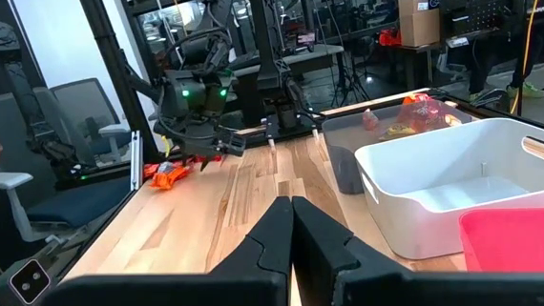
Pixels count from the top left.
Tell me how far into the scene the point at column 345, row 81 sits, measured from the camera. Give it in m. around 3.627 m
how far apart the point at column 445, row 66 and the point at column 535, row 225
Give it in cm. around 363.5 cm
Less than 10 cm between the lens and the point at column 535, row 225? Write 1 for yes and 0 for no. 0
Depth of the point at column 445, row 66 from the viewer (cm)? around 335.0 cm
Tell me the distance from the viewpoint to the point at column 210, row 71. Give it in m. around 0.542 m
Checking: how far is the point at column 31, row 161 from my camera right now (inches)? around 65.4 in
